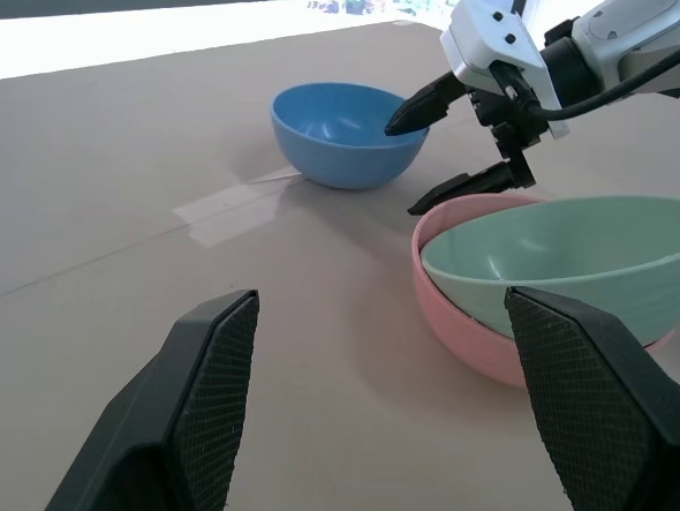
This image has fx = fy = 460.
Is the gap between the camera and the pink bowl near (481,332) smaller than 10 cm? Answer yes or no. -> No
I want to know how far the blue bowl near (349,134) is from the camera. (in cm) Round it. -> Depth: 43 cm.
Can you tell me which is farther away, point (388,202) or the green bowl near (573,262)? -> Point (388,202) is the farther one.
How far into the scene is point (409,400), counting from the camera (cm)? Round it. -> Looks like 22 cm.
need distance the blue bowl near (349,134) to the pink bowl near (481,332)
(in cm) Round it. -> Approximately 28 cm.
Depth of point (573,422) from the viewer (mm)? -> Roughly 74 mm from the viewpoint.
